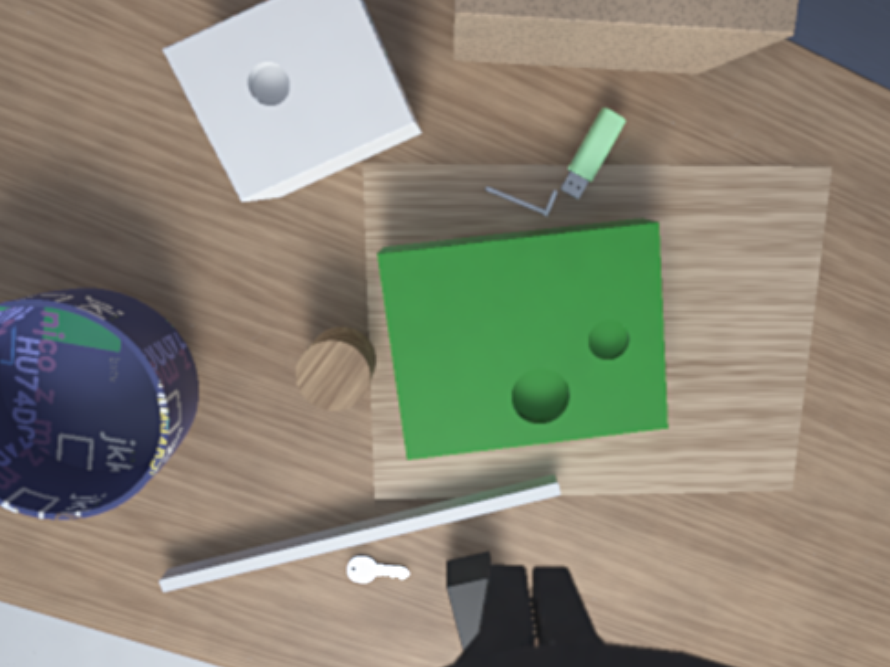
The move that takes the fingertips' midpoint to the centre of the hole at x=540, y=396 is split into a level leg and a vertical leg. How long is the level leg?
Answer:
Approximately 4.9 cm.
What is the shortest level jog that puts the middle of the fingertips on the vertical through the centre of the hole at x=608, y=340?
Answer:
Approximately 7.2 cm.
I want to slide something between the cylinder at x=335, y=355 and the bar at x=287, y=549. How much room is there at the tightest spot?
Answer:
Approximately 8.8 cm.
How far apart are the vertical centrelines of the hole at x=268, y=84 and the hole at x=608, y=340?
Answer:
Approximately 21.6 cm.
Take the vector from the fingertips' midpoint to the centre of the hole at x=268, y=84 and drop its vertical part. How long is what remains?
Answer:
Approximately 16.3 cm.
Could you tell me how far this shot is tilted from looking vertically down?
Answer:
Approximately 14°.
